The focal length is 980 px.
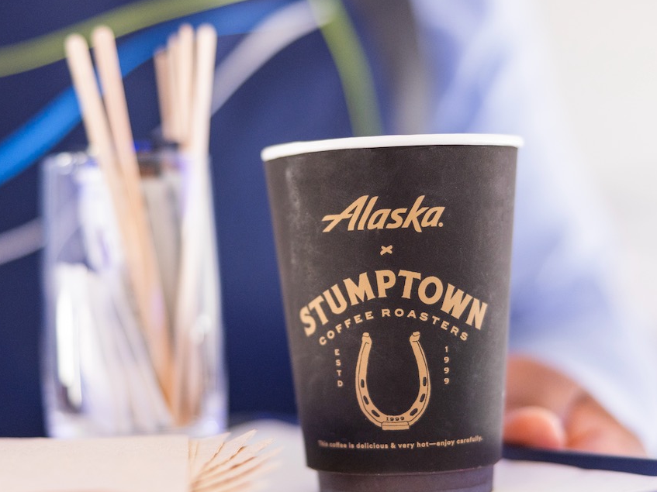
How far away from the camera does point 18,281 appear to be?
2.37 feet

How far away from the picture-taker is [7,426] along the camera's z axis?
71 centimetres

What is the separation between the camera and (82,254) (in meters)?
0.49

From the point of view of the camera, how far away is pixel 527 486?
376 millimetres

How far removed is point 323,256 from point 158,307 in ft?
0.53

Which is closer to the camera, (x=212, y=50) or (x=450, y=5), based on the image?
(x=212, y=50)

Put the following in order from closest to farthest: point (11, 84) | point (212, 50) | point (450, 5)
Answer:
point (212, 50) < point (11, 84) < point (450, 5)

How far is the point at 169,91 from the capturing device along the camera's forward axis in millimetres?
547

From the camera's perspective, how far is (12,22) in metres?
0.73

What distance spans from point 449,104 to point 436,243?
21.5 inches

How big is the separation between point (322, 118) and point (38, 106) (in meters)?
0.22

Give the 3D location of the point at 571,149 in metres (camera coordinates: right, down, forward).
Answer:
(0.34, -0.14, 1.43)

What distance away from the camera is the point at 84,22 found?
75cm

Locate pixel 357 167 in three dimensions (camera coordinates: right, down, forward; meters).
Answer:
(0.01, -0.03, 0.35)

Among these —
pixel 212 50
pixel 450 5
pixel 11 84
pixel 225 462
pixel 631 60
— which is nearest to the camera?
pixel 225 462

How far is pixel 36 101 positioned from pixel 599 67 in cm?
101

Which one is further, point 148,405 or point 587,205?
point 587,205

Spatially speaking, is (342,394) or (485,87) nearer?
(342,394)

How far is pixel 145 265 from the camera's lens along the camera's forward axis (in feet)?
1.57

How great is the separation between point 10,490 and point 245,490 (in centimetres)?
7

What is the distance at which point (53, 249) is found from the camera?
1.64ft

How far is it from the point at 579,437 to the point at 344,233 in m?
0.23

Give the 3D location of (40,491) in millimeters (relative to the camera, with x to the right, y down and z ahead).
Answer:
(-76, 65, 255)
